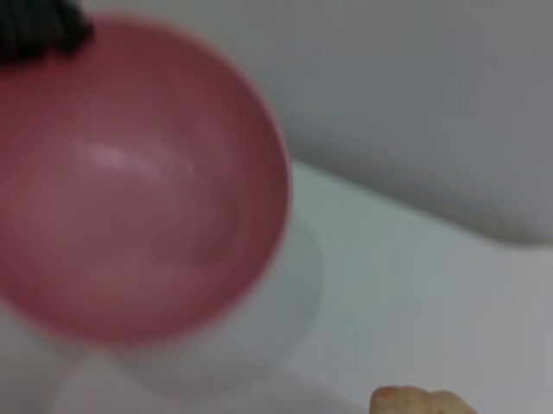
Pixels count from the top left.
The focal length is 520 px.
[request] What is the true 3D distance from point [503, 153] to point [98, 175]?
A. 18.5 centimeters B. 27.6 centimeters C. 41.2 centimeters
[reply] B. 27.6 centimeters
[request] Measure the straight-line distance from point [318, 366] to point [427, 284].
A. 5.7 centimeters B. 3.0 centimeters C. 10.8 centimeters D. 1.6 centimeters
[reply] C. 10.8 centimeters
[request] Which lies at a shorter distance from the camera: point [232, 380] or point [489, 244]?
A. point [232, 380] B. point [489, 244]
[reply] A. point [232, 380]
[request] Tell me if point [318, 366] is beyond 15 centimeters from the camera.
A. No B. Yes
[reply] B. Yes
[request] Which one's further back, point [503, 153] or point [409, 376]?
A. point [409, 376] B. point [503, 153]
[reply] B. point [503, 153]
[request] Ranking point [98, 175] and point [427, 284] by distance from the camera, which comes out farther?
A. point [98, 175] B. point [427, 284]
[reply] B. point [427, 284]
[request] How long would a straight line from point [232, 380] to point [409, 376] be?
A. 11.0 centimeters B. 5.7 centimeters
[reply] A. 11.0 centimeters
